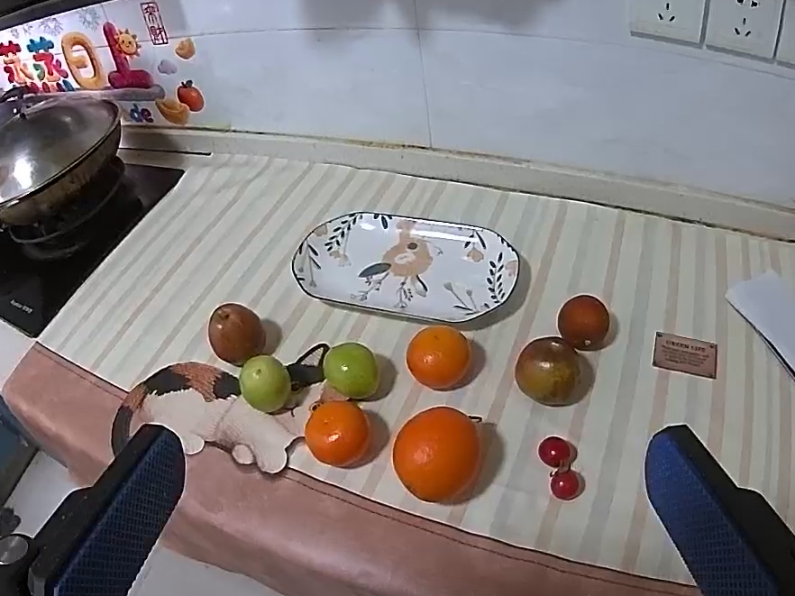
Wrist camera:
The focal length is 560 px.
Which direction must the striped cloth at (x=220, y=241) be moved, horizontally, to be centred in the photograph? right
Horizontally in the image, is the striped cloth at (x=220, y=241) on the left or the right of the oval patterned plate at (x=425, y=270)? left
